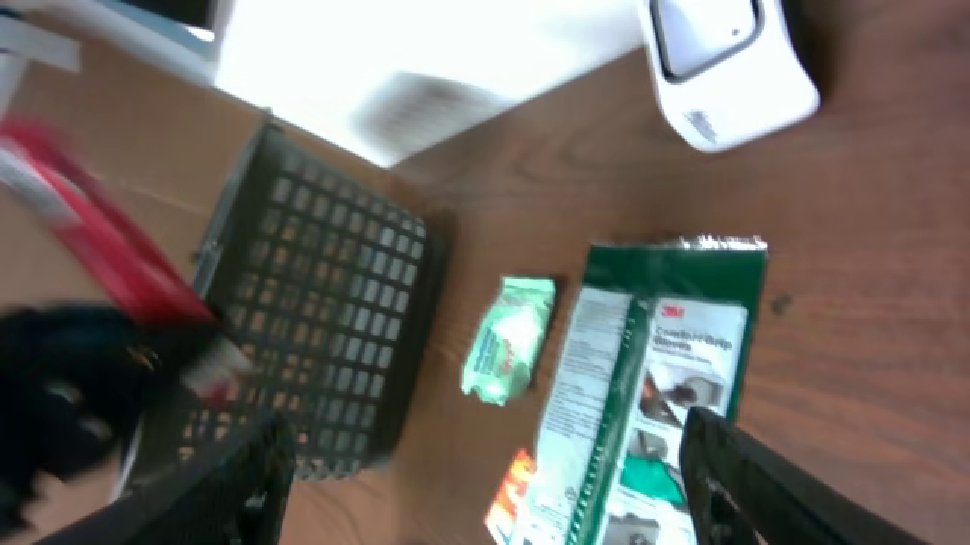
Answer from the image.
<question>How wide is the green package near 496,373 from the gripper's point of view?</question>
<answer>Around 6 cm</answer>
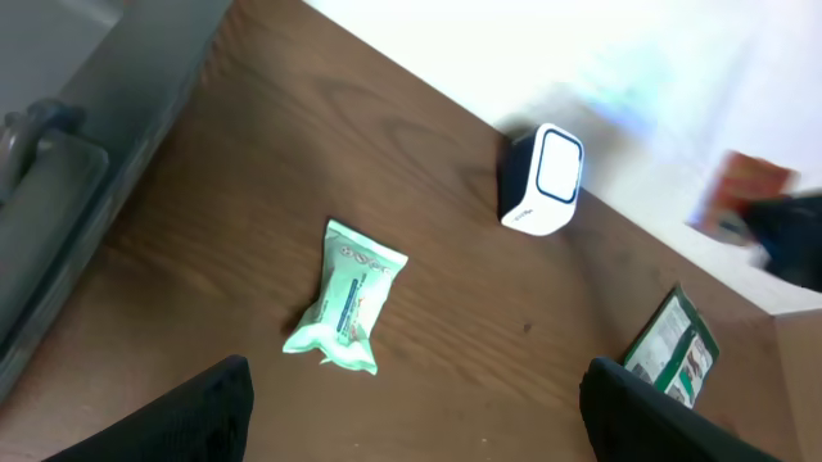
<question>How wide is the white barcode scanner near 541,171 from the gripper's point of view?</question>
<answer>Around 10 cm</answer>
